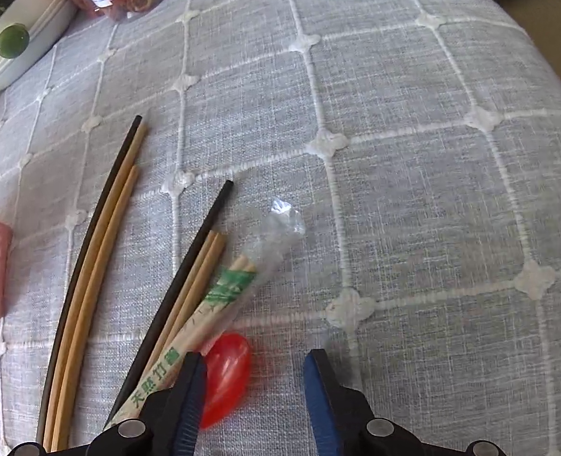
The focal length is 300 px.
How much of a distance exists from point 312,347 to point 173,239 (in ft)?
0.258

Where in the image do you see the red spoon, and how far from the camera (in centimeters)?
[227,380], 11.6 centimeters

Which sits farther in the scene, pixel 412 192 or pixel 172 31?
pixel 172 31

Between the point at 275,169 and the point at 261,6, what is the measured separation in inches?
5.04

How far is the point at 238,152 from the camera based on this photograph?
162 mm

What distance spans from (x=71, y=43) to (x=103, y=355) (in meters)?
0.290

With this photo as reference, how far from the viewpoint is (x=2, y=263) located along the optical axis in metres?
0.185

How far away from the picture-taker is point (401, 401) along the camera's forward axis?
0.348 feet

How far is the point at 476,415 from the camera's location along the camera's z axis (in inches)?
3.77

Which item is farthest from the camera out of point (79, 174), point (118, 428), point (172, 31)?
point (172, 31)

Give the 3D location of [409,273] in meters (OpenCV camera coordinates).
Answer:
(0.047, 0.016, 0.122)

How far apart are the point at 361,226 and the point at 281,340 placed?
0.053 metres

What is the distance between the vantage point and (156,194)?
16.7cm

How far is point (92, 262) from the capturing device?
0.159m

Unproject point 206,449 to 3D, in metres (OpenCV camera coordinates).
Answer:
(-0.028, 0.087, 0.117)

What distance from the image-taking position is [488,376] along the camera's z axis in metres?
0.100

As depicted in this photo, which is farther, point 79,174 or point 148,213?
point 79,174

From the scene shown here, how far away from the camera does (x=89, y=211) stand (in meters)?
0.178
